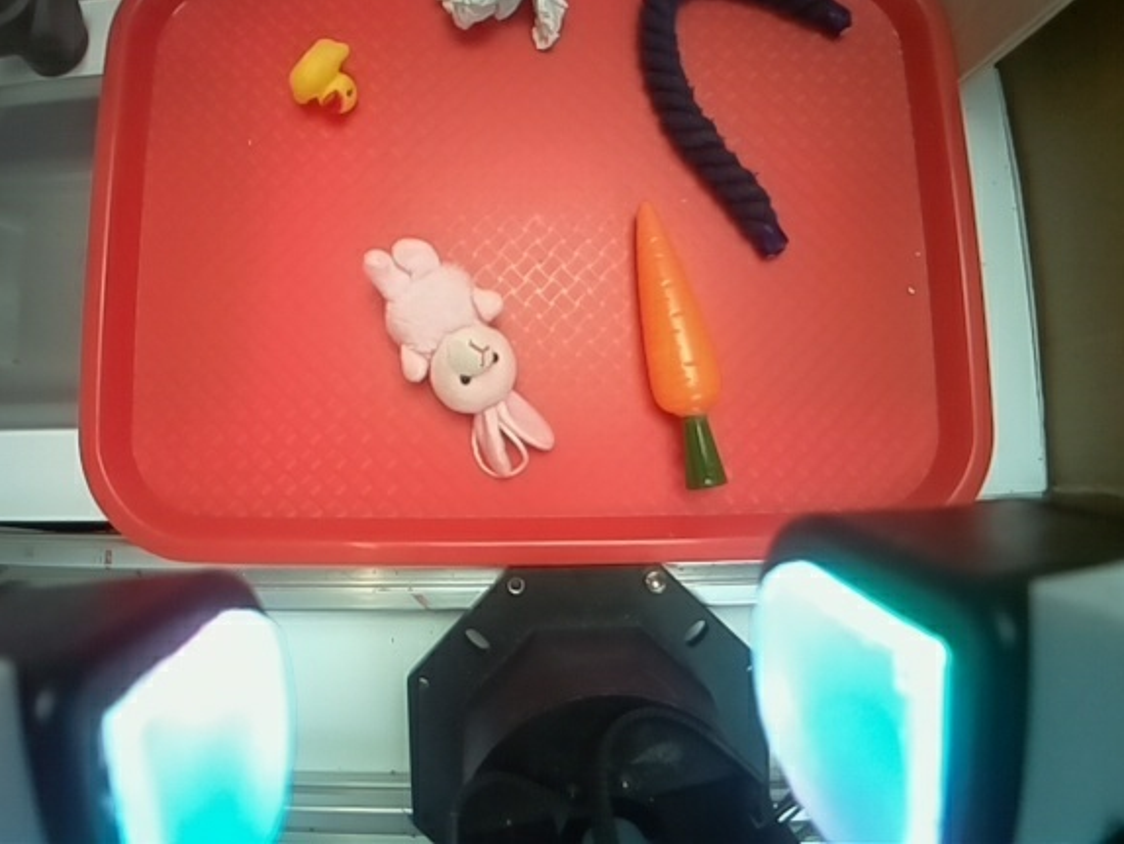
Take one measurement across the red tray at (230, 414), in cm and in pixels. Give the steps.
Real size: about 40.4 cm
Edge pixels: (91, 243), (976, 243)
Size in pixels = 976 - 91 = 885 px
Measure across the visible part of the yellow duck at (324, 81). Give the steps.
Real size: about 2.9 cm
Edge pixels: (319, 105), (334, 40)
Size in pixels = sqrt((334 - 319)^2 + (105 - 40)^2) = 67 px
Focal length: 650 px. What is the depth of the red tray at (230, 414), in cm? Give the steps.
Depth = focal length * real size / size in pixels = 650 * 40.4 / 885 = 29.7 cm
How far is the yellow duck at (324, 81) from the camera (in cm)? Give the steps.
Depth = focal length * real size / size in pixels = 650 * 2.9 / 67 = 28.1 cm
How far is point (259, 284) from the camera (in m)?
0.292
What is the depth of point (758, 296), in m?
0.294
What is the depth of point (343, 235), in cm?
29.4
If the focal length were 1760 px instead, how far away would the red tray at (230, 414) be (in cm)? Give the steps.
Depth = focal length * real size / size in pixels = 1760 * 40.4 / 885 = 80.3 cm
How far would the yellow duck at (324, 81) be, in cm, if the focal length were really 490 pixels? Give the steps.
Depth = focal length * real size / size in pixels = 490 * 2.9 / 67 = 21.2 cm
